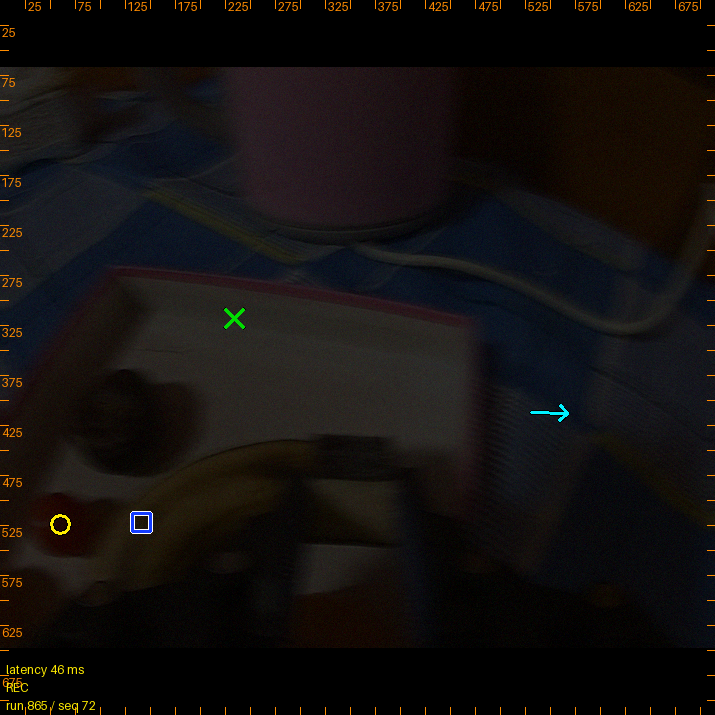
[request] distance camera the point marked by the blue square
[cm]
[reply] 12.0 cm, roughly.
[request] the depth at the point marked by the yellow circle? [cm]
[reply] The depth is 12.0 cm.
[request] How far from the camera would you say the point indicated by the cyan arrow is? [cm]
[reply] I'd say 17.9 cm.
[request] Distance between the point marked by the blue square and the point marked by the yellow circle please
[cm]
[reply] Somewhere around 3.8 cm.
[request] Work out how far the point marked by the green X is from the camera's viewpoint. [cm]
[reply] Somewhere near 20.6 cm.
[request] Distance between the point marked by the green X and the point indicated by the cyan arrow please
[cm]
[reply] roughly 16.4 cm
